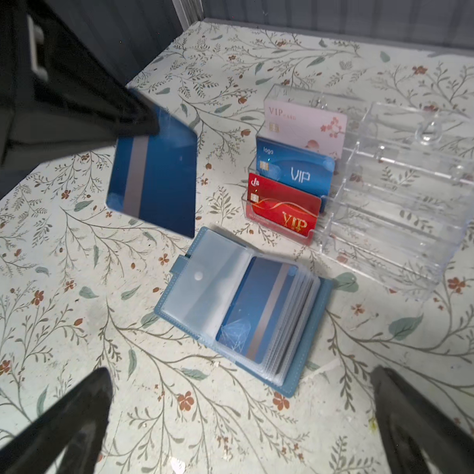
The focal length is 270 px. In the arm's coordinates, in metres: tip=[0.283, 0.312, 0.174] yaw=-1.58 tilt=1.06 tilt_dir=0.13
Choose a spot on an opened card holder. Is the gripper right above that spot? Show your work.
Opened card holder: pixel (202, 295)
Going straight down, the gripper lands at: (285, 402)
Offset right in the image ≈ -0.074 m
Offset up in the image ≈ 0.087 m
Image right, in the arm's axes = (cos(yaw), sin(yaw)) = (cos(-1.58), sin(-1.58)) = (-0.009, -1.000)
Image up, in the arm's axes = (-sin(yaw), cos(yaw)) = (1.000, -0.009)
Move = offset right * image right + offset up * image up = -0.074 * (-0.009, -1.000) + 0.087 * (1.000, -0.009) = (0.088, 0.073) m
Goal = tip + move = (0.283, 0.312) + (0.088, 0.073) = (0.371, 0.385) m
Length of the move = sqrt(0.088^2 + 0.073^2) = 0.114 m
Lined up (within 0.02 m)? 0.114 >= 0.02, so no
